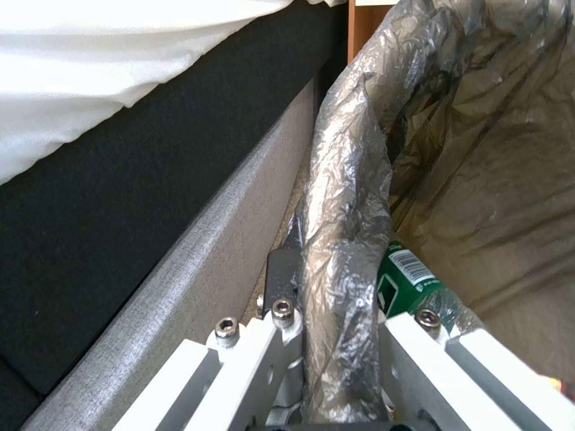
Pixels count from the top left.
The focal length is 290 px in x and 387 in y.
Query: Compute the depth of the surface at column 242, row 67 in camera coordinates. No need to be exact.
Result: 46 centimetres
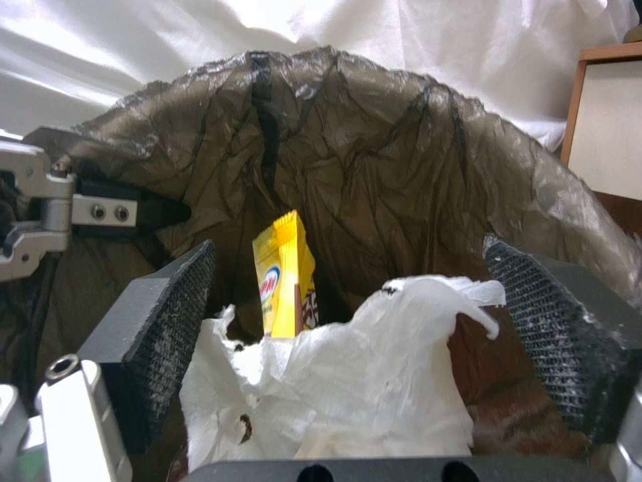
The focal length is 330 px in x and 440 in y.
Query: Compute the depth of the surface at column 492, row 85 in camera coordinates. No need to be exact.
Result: 54 centimetres
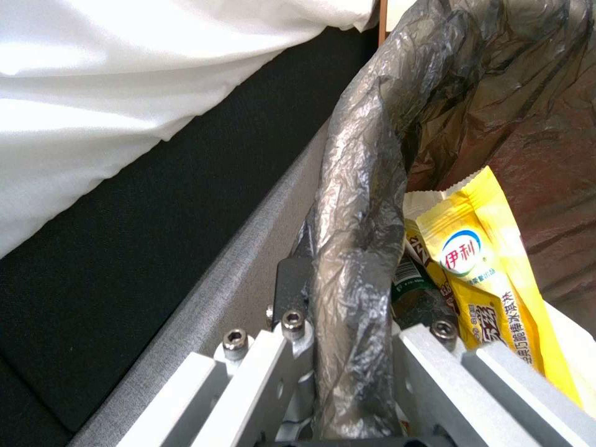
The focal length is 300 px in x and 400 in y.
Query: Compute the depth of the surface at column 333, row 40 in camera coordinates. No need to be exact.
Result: 58 centimetres
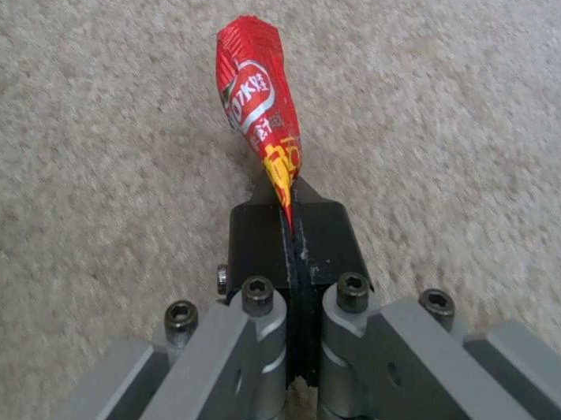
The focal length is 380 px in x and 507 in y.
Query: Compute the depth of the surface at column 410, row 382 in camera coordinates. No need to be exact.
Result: 8 centimetres
